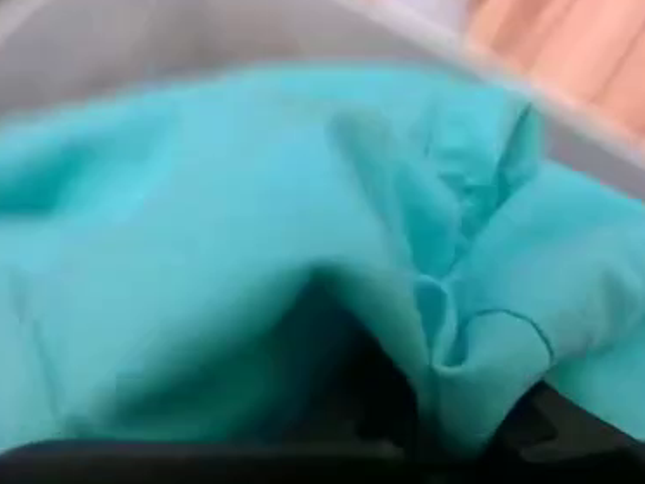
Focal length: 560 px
At which pixel can you see a teal cloth, and how far away, in metres? Don't guess: give "None" if it isn't shown.
(455, 375), 0.074m
Say whether point (493, 57) is located less than 0.8m from the camera that shot this. Answer yes or no.
Yes
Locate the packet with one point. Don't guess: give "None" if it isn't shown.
None
